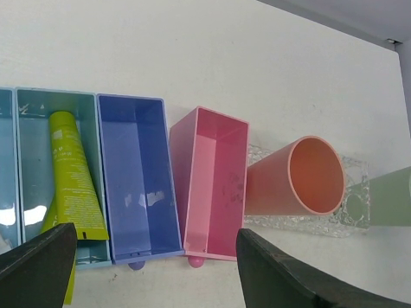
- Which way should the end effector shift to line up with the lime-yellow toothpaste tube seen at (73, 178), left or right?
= left
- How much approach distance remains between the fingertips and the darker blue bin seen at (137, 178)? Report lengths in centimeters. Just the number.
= 19.5
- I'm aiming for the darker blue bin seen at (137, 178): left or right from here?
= left
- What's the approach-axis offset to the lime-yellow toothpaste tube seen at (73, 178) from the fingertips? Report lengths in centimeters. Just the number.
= 12.8
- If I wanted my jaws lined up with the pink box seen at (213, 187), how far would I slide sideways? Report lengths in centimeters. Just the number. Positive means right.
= 6.5
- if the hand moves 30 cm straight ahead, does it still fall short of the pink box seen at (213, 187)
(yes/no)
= no
